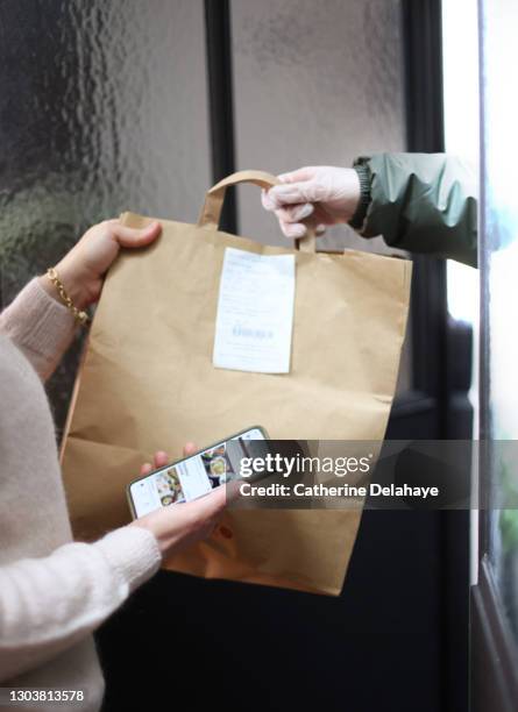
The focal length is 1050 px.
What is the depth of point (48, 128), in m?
1.346
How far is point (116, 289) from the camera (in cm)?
107.4
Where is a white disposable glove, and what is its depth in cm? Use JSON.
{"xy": [313, 198], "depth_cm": 111.6}
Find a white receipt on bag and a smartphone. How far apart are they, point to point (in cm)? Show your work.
White receipt on bag: at (255, 313), depth ≈ 106.3 cm
Smartphone: at (192, 474), depth ≈ 102.0 cm
Offset in the image plane ≈ 16.9 cm
Depth offset = 106.3 - 102.0 = 4.3 cm
Total distance = √(offset in the image plane² + depth offset²) = √(16.9² + 4.3²) = 17.4 cm
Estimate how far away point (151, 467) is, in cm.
104.6
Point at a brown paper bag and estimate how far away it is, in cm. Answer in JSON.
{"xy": [217, 405], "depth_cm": 104.9}
